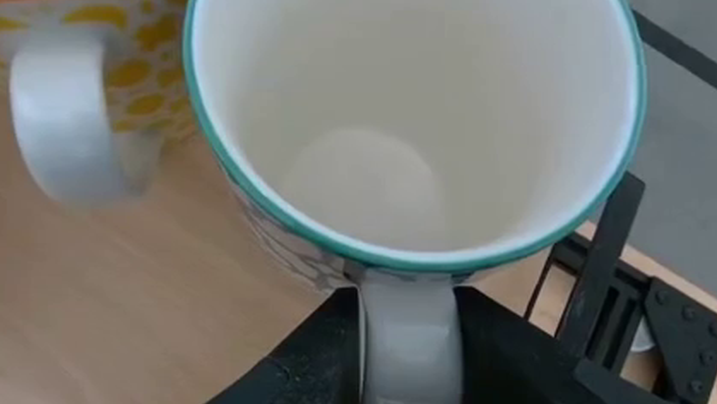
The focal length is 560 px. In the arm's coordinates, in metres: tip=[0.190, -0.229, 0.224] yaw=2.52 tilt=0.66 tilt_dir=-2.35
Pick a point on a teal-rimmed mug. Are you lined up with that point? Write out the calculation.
Teal-rimmed mug: at (413, 89)
Spot straight below the gripper: (411, 308)
Error right in the image ≈ 0.007 m
Error up in the image ≈ 0.061 m
Image right, in the arm's axes = (cos(yaw), sin(yaw)) = (cos(2.52), sin(2.52)) = (-0.813, 0.582)
Image up, in the arm's axes = (-sin(yaw), cos(yaw)) = (-0.582, -0.813)
Move = error right × image right + error up × image up = 0.007 × (-0.813, 0.582) + 0.061 × (-0.582, -0.813) = (-0.041, -0.046) m
Target = tip + move = (0.190, -0.229) + (-0.041, -0.046) = (0.149, -0.275) m
Length of the move = √((-0.041)² + (-0.046)²) = 0.062 m
Lined up (within 0.02 m)? 0.062 ≥ 0.02, so no
